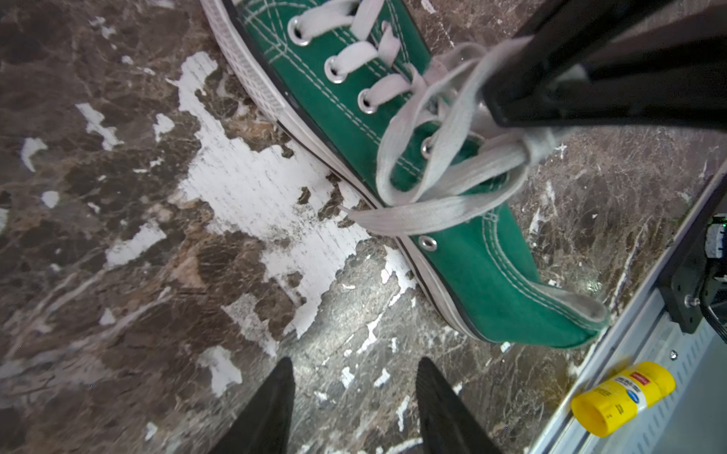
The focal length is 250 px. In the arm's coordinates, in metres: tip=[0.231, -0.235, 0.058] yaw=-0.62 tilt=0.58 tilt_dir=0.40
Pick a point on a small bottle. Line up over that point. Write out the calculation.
Small bottle: pixel (609, 405)
Where the gripper would land: (320, 326)
Offset right in the image ≈ 0.225 m
Offset up in the image ≈ -0.078 m
Image right, in the arm's axes = (cos(yaw), sin(yaw)) = (cos(-0.62), sin(-0.62)) = (0.814, -0.581)
Image up, in the arm's axes = (-sin(yaw), cos(yaw)) = (0.581, 0.814)
Move = offset right × image right + offset up × image up = 0.225 × (0.814, -0.581) + (-0.078) × (0.581, 0.814) = (0.138, -0.194) m
Goal = tip + move = (0.231, -0.235) + (0.138, -0.194) = (0.369, -0.429) m
Length of the move = √(0.138² + (-0.194)²) = 0.238 m
Already lined up (within 0.02 m)? 0.238 ≥ 0.02, so no
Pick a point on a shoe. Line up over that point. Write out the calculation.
Shoe: pixel (337, 70)
Where the gripper would land: (320, 326)
Offset right in the image ≈ -0.001 m
Offset up in the image ≈ 0.112 m
Image right, in the arm's axes = (cos(yaw), sin(yaw)) = (cos(-0.62), sin(-0.62)) = (0.814, -0.581)
Image up, in the arm's axes = (-sin(yaw), cos(yaw)) = (0.581, 0.814)
Move = offset right × image right + offset up × image up = -0.001 × (0.814, -0.581) + 0.112 × (0.581, 0.814) = (0.064, 0.092) m
Goal = tip + move = (0.231, -0.235) + (0.064, 0.092) = (0.295, -0.143) m
Length of the move = √(0.064² + 0.092²) = 0.112 m
Already lined up (within 0.02 m)? 0.112 ≥ 0.02, so no
